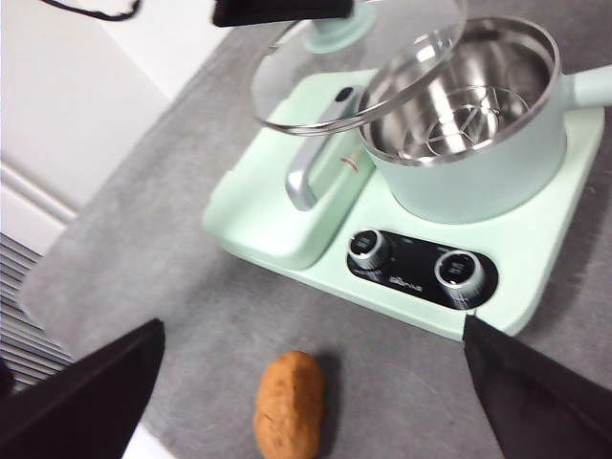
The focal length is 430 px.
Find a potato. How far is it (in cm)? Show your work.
Pixel: (288, 416)
Endpoints: (257, 404), (323, 406)
Size in pixels = sqrt((323 - 257)**2 + (406 - 404)**2) = 66 px
Actual size ~ 5.7 cm
Depth = focal length * actual size / size in pixels = 430 * 5.7 / 66 = 37.1 cm
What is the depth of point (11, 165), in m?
1.318
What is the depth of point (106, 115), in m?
1.494
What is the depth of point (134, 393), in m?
0.106
